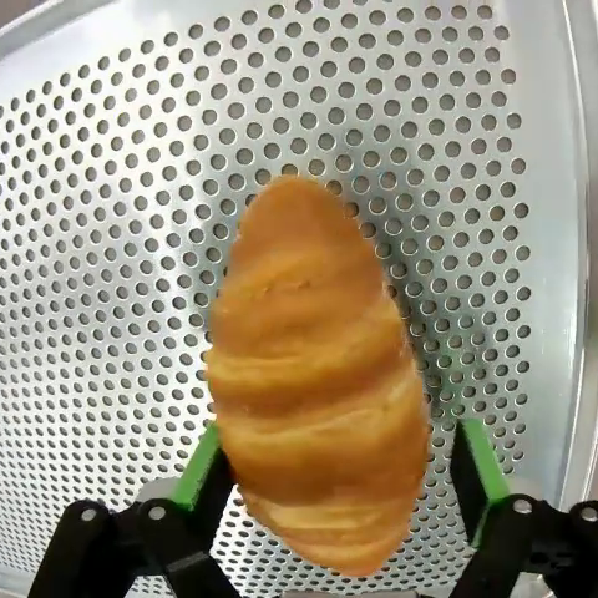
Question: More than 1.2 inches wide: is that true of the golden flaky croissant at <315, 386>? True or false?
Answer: True.

